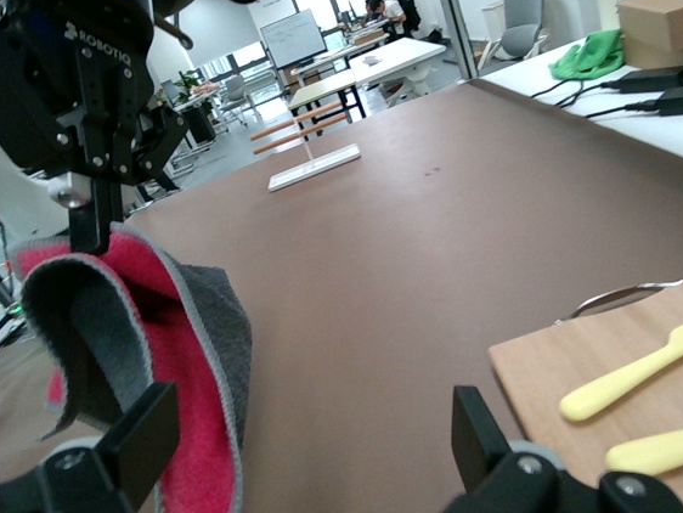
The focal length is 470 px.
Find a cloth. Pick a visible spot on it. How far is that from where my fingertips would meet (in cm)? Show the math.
Where the fingertips would meet: at (319, 394), depth ≈ 16.4 cm
Cloth: at (597, 57), depth ≈ 103.5 cm
Ahead = object depth - fingertip depth = 103.5 - 16.4 = 87.1 cm
Right of the fingertips ≈ 55.8 cm
Down from the fingertips ≈ -42.7 cm
Straight-line distance = √(ahead² + right² + down²) = √(87.1² + 55.8² + (-42.7)²) = 111.9 cm
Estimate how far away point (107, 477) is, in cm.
10.4
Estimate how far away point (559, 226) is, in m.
0.55
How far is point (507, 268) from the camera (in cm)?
52.1
